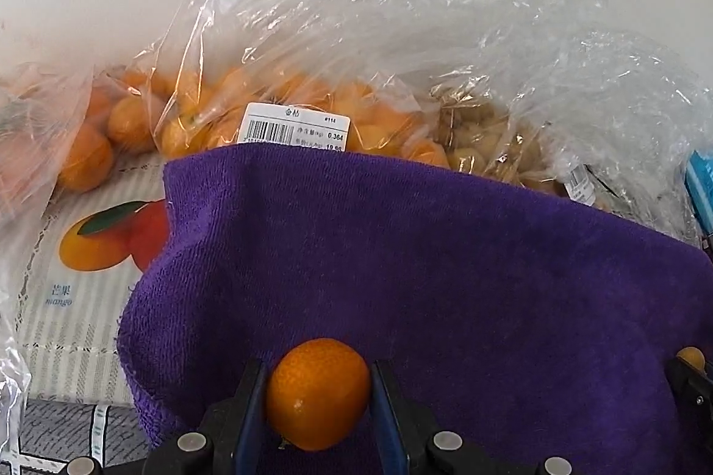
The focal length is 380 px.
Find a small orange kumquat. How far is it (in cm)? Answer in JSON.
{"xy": [318, 393], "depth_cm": 10.1}
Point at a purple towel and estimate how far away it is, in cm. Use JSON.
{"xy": [446, 279], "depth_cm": 16.8}
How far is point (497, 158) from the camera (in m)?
0.19
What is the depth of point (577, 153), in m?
0.18
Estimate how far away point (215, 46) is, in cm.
17.5
